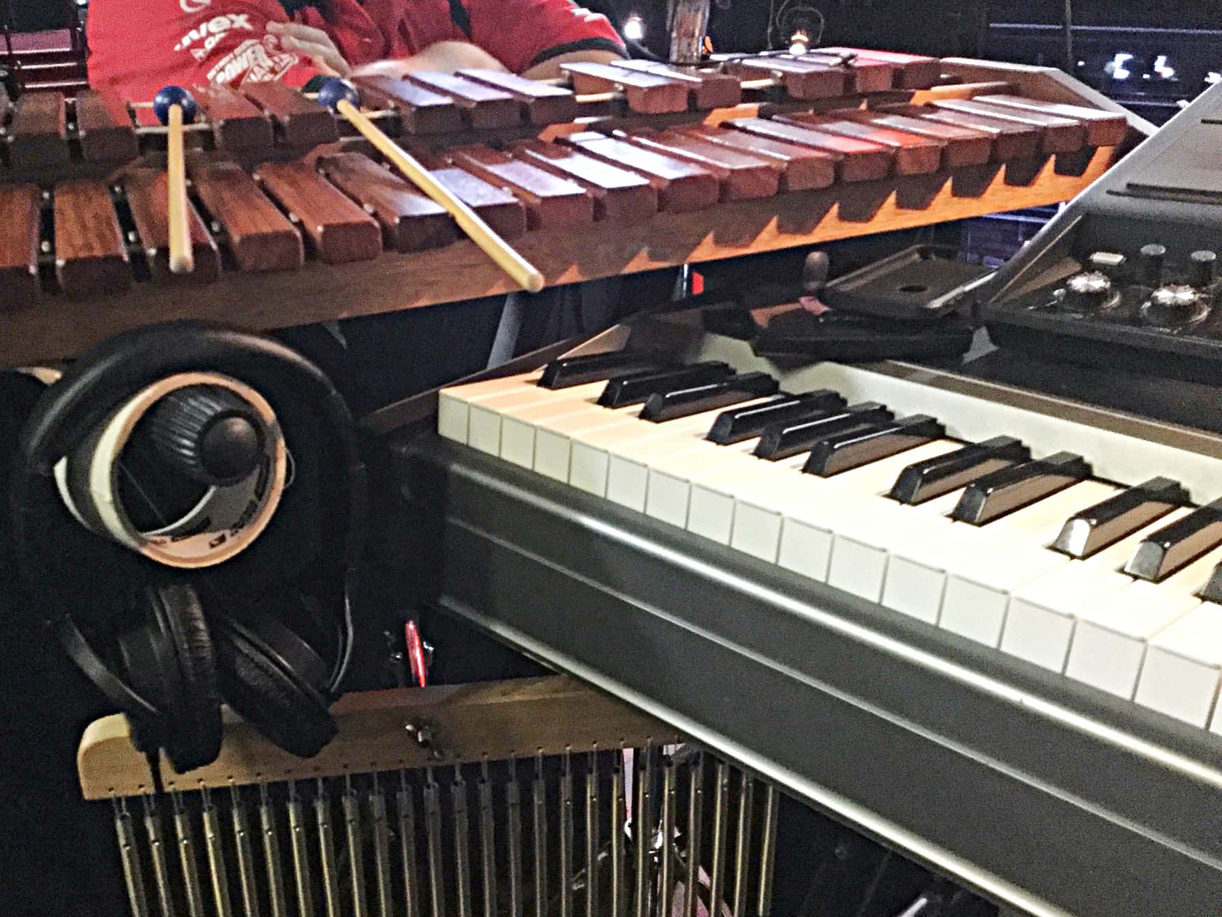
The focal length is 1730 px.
Query: what depth is the black headphones at (165, 604) at
(in cm) Return JSON.
Result: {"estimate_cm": 77.0}
Query: what depth is the headphone ear cup at (176, 671) at
(in cm) Return JSON.
Result: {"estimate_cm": 76.8}
Query: what depth is the piano black key at (707, 396) at
(in cm) Return JSON.
Result: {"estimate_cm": 84.5}
Query: what depth is the headphone headband at (120, 384) at
(in cm) Return JSON.
Result: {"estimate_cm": 71.7}
Query: what depth is the piano white key at (1011, 575) at
(in cm) Return JSON.
Result: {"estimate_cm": 65.9}
Query: Measure the headphone ear cup at (176, 671) for me, longest side. (in cm) Return JSON.
Result: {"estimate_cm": 8.5}
Query: Can you estimate how wide the black headphones at (165, 604) actually is (cm)? Return JSON.
Result: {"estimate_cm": 15.2}
